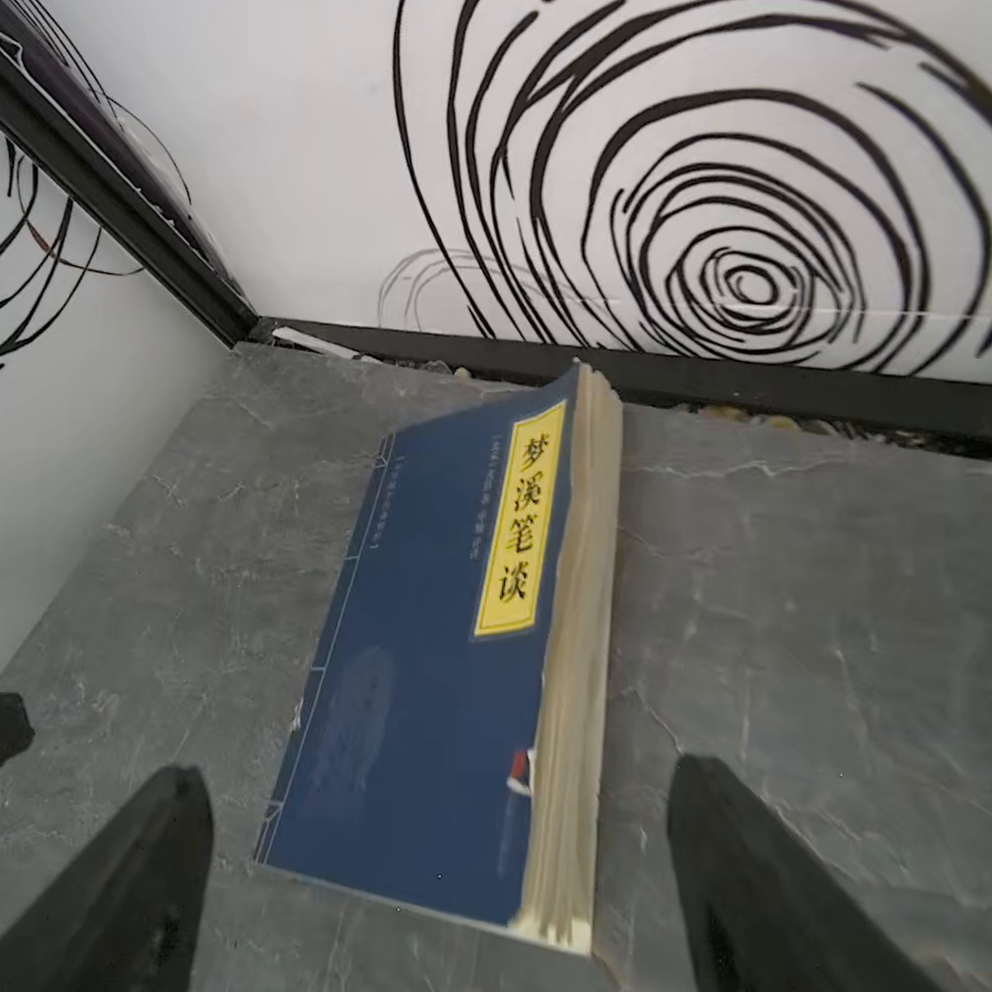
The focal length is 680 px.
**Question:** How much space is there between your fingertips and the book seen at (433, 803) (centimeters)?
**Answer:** About 13.9 centimeters from the book seen at (433, 803).

